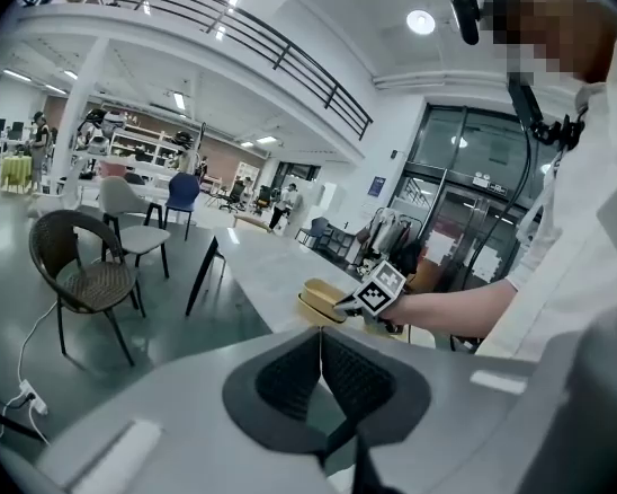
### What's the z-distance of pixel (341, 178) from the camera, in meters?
4.322 m

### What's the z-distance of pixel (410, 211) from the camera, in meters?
3.155 m

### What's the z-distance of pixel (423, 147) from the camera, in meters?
3.003 m

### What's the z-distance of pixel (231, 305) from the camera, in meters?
1.431 m

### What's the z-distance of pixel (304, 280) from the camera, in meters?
0.734 m

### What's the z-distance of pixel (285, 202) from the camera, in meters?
4.696 m

